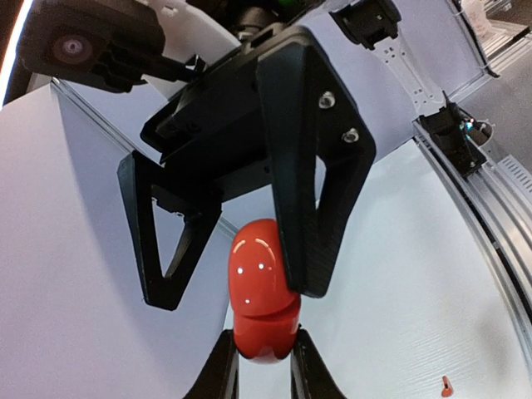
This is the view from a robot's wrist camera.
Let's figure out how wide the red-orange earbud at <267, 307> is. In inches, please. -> 0.6 in or so.
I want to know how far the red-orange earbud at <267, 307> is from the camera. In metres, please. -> I'd say 0.072 m.
